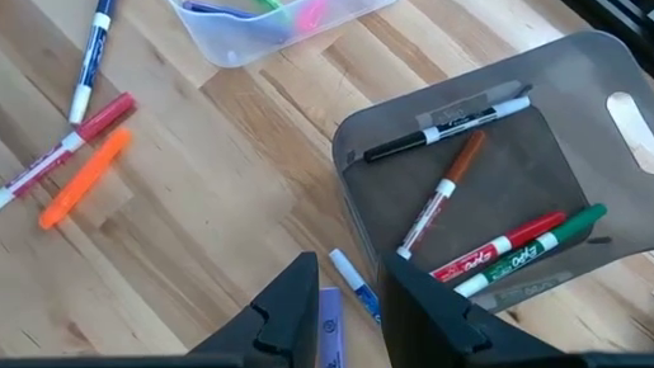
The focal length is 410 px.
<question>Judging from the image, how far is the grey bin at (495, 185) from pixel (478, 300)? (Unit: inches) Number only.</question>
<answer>3.4</answer>
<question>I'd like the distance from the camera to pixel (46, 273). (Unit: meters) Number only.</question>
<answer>0.276</answer>
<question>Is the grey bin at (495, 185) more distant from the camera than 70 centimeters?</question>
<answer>no</answer>
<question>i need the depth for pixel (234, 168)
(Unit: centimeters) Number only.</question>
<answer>30.4</answer>
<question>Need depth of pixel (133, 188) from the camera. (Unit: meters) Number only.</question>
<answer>0.294</answer>
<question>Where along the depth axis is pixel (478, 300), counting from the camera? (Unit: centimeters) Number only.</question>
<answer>28.9</answer>
